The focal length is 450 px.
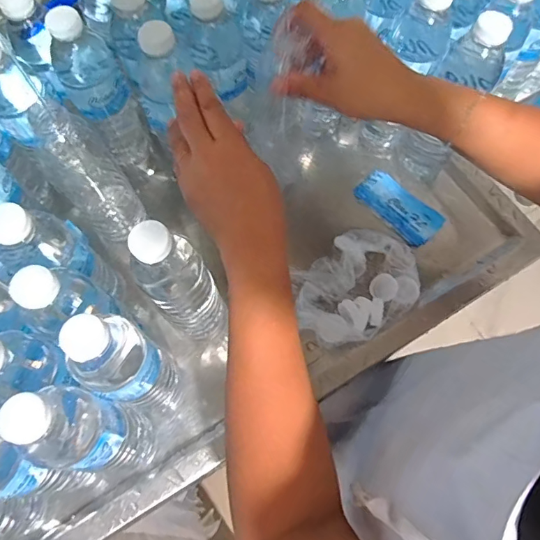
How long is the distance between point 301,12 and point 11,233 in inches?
11.48

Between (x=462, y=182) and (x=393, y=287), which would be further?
(x=462, y=182)

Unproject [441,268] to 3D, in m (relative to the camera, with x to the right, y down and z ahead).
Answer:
(0.205, -0.001, 0.530)

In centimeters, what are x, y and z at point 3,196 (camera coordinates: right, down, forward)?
(-25.7, -7.1, 43.1)

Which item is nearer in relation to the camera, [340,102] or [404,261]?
[340,102]

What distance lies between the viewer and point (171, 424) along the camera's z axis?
0.479 metres

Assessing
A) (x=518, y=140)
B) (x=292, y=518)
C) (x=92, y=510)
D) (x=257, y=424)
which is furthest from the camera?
(x=92, y=510)

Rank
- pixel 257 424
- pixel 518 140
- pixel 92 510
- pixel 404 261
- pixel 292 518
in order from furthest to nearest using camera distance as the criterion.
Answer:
1. pixel 404 261
2. pixel 92 510
3. pixel 518 140
4. pixel 257 424
5. pixel 292 518

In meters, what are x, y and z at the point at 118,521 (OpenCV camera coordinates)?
(-0.148, 0.245, 0.435)

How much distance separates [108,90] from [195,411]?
1.171ft

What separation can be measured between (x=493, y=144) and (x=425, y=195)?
7.82 inches

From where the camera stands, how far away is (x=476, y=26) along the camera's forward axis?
39.8cm

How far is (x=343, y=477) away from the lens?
37.2 cm

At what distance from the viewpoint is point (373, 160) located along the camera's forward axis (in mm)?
585

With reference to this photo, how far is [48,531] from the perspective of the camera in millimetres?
437

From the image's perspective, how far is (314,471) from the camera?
293 mm

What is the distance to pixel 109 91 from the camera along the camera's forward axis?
1.549 ft

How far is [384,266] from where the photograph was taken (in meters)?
0.527

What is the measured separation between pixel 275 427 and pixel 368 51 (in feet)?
0.979

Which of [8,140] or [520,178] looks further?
[8,140]

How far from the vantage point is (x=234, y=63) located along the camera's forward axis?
1.555ft

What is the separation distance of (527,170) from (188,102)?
0.282 metres

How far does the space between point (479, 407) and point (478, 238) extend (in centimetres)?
33.8
